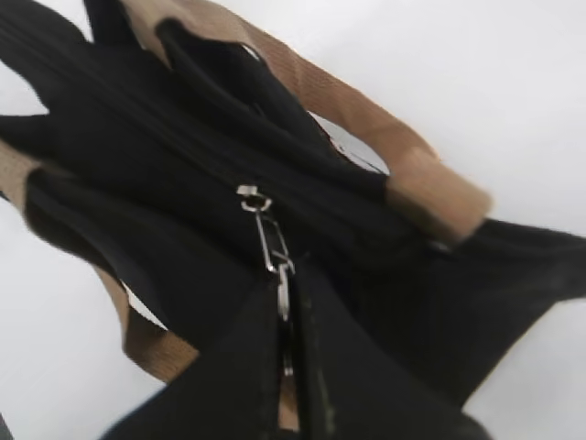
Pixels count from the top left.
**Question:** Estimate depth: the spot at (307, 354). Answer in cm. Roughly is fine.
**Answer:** 8 cm

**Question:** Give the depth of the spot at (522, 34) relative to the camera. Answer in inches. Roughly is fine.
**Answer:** 12 in

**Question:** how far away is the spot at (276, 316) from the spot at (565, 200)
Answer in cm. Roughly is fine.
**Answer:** 25 cm

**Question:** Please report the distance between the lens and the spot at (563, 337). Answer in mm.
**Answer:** 257 mm

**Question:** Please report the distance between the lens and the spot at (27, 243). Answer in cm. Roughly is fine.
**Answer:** 38 cm

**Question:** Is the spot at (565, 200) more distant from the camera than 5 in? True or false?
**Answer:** True

